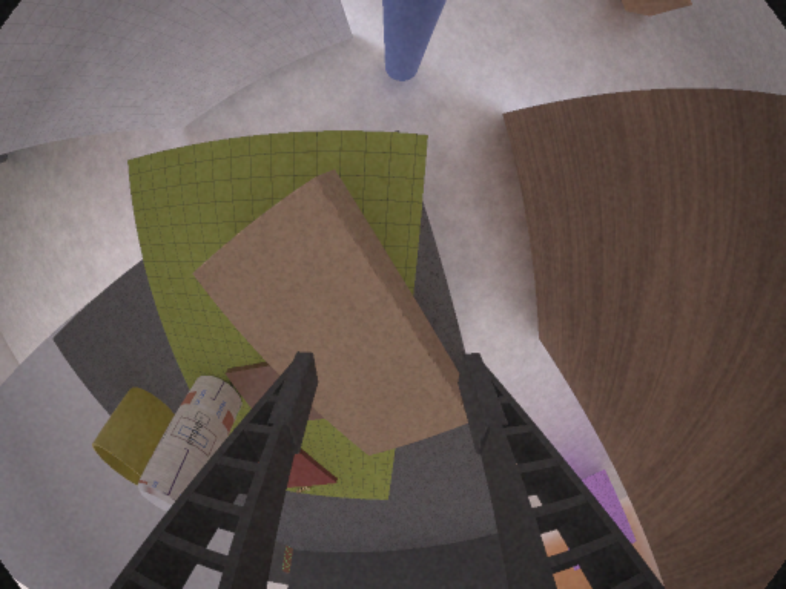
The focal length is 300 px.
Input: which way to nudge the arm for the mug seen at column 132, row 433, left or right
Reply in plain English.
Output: Left, as far as I can tell.
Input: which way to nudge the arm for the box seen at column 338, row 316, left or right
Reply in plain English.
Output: Left, as far as I can tell.
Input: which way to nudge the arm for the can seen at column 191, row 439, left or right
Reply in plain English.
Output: Left, as far as I can tell.
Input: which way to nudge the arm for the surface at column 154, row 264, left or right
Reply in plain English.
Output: Left, as far as I can tell.
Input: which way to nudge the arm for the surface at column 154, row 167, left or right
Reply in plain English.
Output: Left, as far as I can tell.
